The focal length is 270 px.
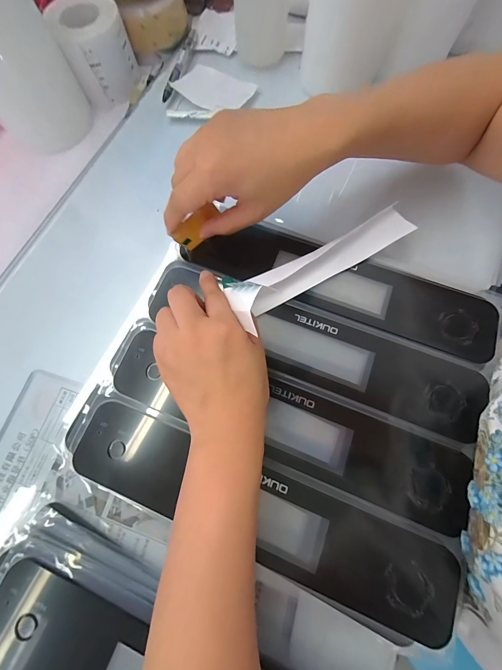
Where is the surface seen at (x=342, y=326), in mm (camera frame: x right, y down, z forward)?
(87, -9, 257)

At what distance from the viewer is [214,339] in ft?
0.647

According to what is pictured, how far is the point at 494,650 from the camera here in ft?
0.608

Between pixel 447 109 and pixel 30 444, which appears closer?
pixel 447 109

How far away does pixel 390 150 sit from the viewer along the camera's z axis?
0.249 m

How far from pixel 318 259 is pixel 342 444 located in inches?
6.63

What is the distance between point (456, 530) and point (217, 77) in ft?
1.853

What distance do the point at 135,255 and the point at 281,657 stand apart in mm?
541

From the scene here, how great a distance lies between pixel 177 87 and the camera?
0.347 meters

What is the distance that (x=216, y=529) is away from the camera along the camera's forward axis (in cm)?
17.9

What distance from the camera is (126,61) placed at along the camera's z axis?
0.342m

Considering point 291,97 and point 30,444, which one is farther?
point 291,97

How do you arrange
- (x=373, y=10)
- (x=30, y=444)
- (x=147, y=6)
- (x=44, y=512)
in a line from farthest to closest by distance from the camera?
(x=373, y=10), (x=147, y=6), (x=30, y=444), (x=44, y=512)

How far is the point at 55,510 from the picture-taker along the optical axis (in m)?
0.237

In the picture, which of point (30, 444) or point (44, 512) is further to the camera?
point (30, 444)

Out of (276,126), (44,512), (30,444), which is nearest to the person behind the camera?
(276,126)

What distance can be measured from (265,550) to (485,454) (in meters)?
0.177

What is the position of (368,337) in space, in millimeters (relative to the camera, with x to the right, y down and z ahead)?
(109, 1, 254)

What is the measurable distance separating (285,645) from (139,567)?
122mm

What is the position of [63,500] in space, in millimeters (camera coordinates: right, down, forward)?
(-167, 146, 244)

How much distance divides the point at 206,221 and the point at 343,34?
460 mm

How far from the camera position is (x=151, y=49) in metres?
0.366

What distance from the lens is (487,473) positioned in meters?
0.194
